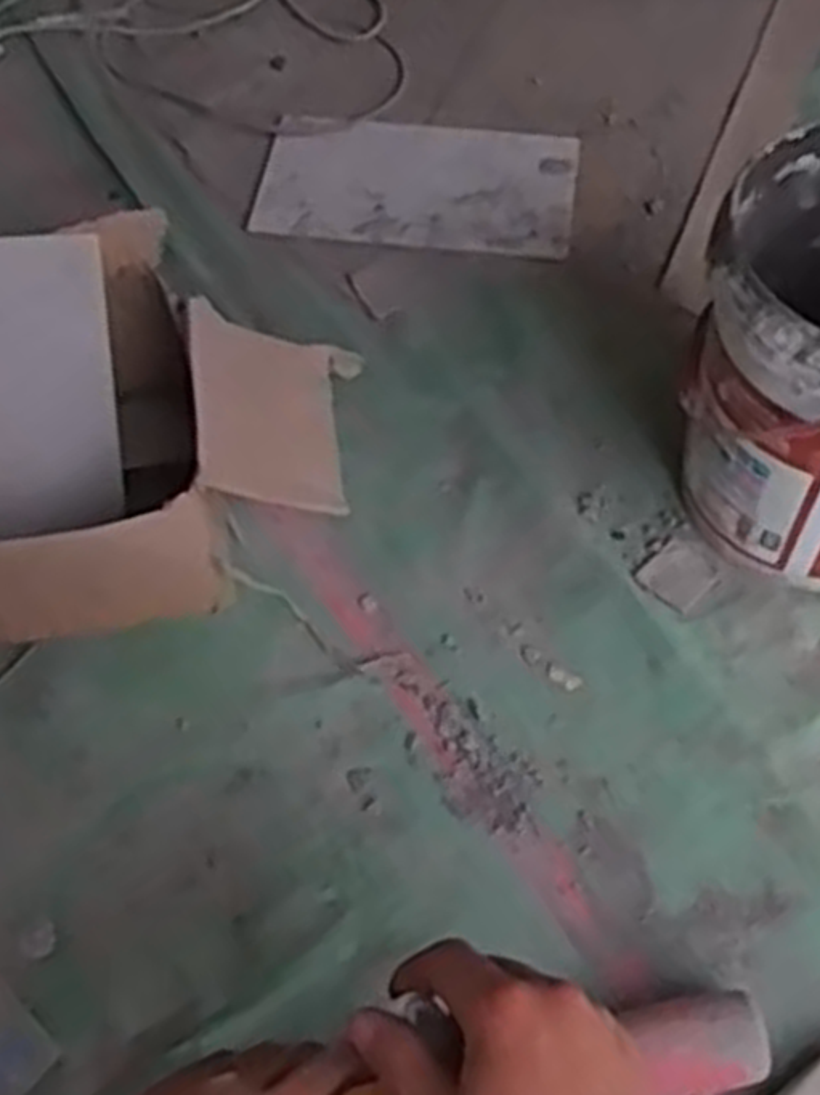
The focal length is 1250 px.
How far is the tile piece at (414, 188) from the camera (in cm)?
158.8
